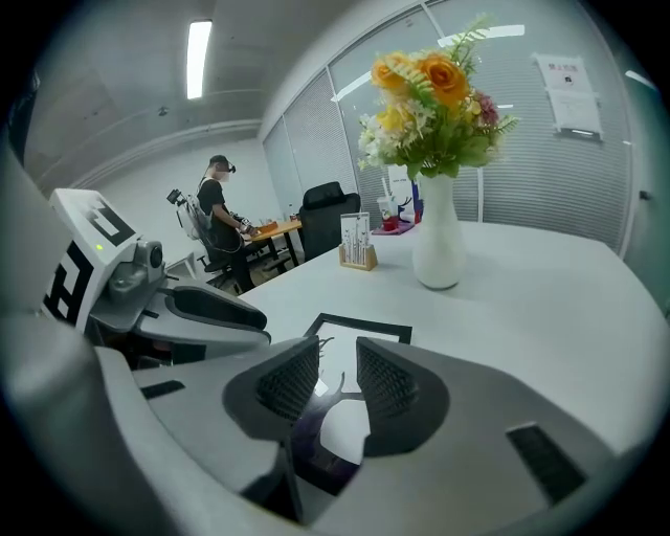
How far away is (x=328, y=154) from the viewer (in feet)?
5.554

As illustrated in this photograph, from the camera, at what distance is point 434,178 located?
19.9 centimetres

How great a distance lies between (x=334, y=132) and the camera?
4.811ft

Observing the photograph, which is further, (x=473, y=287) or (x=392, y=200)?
(x=392, y=200)

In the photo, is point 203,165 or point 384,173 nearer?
point 384,173

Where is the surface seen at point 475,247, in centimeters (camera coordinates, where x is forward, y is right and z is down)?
(37.1, 40.1, -4.7)

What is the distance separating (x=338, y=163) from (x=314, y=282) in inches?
68.21

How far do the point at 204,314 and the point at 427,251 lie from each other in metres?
0.319

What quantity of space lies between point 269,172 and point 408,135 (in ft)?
12.899

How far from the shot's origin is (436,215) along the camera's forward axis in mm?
225

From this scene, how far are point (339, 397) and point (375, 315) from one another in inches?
5.60

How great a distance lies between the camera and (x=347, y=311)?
283 mm

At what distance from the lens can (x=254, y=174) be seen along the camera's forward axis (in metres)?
2.994

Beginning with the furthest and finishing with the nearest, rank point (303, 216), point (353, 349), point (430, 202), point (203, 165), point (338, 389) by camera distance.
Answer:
point (203, 165), point (303, 216), point (430, 202), point (353, 349), point (338, 389)

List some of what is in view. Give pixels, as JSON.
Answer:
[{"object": "person", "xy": [215, 216]}]

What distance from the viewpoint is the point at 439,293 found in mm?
262

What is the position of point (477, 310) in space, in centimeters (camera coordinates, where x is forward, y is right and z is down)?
(19.9, 22.6, 7.5)

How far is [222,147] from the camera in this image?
2.470 m
